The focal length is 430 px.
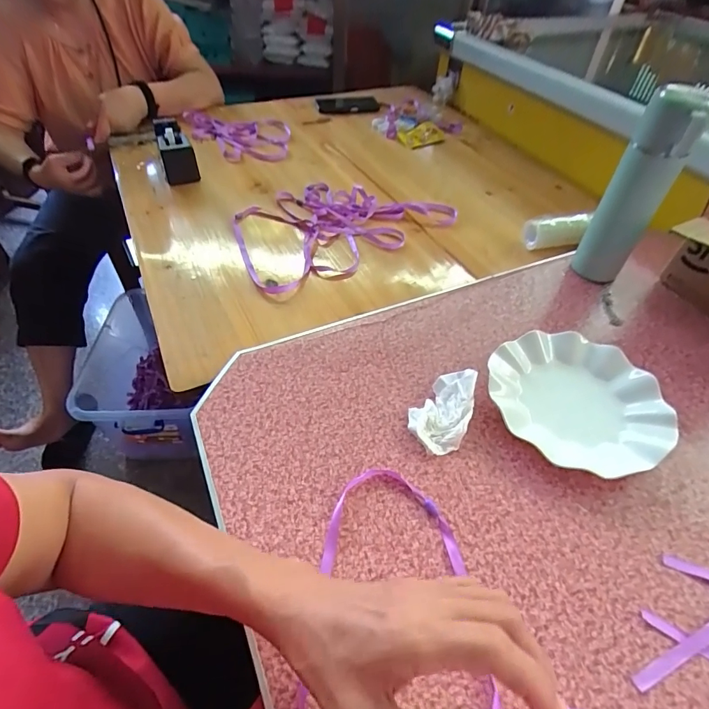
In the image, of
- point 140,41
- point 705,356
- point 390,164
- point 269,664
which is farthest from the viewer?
point 140,41

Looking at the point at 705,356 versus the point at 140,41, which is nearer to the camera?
the point at 705,356

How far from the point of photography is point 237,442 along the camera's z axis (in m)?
0.434

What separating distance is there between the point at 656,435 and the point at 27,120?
1.420 metres

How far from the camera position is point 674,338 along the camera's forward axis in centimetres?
54.5

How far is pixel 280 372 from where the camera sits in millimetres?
497

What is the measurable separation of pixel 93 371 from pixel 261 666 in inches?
50.72

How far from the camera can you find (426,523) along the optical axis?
0.384 metres

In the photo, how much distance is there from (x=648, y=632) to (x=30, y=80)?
1.579 meters

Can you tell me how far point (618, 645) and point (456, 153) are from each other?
923mm

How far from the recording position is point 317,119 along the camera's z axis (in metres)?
1.011

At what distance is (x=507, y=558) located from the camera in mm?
368

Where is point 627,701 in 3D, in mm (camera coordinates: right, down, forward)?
(195, 248, 306)

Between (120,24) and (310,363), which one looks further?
(120,24)

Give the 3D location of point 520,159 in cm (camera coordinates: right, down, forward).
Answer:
(37.5, -44.0, 96.5)

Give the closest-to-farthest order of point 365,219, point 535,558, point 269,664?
point 269,664
point 535,558
point 365,219

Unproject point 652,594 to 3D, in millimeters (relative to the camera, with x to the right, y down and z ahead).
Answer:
(246, 198, 353)

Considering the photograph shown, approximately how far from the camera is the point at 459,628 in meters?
0.215

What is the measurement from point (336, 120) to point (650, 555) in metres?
1.009

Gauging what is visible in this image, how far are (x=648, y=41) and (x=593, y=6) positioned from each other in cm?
28.4

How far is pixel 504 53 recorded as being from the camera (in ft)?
3.346

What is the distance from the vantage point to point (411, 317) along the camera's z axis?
55.7cm
